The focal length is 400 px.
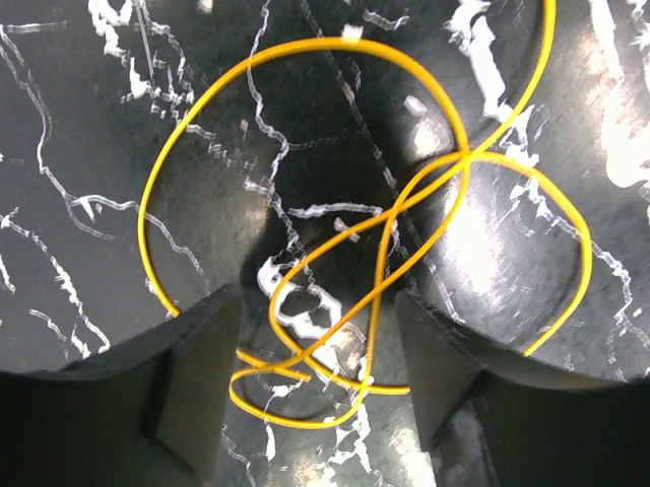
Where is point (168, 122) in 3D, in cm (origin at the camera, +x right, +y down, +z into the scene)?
(-5.7, -4.5, 14.1)

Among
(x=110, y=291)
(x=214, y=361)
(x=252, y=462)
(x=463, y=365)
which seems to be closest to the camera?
(x=463, y=365)

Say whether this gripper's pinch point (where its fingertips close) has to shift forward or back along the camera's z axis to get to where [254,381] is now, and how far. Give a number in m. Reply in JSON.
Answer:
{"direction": "forward", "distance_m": 0.022}

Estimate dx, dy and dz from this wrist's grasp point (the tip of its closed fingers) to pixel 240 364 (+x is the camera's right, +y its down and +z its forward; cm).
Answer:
(-3.5, 3.1, 2.0)

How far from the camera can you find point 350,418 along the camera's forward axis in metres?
0.172

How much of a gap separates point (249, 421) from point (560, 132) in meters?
0.169

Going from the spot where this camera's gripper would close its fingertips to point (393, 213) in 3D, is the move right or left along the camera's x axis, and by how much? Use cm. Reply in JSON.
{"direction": "right", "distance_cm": 2.4}

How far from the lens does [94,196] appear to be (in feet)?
0.501

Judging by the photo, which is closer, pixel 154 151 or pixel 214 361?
pixel 214 361

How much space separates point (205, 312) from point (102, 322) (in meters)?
0.088

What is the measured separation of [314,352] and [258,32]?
0.121 meters

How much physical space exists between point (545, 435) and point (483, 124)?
0.347ft

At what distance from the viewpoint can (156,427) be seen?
2.72 inches

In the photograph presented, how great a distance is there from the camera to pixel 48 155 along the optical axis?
5.90 inches

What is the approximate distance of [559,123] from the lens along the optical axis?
0.129 metres

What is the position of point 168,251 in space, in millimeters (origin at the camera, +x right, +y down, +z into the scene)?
(-63, 2, 157)

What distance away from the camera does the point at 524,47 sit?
123 mm

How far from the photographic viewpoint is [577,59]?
0.123m

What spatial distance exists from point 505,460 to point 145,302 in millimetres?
147

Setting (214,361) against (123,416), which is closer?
(123,416)

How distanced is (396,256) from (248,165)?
64 mm

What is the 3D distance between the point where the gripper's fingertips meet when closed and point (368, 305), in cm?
1.9

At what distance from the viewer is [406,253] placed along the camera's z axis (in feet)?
0.482

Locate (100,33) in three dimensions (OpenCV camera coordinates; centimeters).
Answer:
(-7.8, -7.4, 13.5)

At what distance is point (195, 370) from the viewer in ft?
0.298

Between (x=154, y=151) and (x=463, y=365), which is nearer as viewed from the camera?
(x=463, y=365)

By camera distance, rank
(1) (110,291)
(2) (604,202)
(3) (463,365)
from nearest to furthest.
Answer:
(3) (463,365) < (2) (604,202) < (1) (110,291)
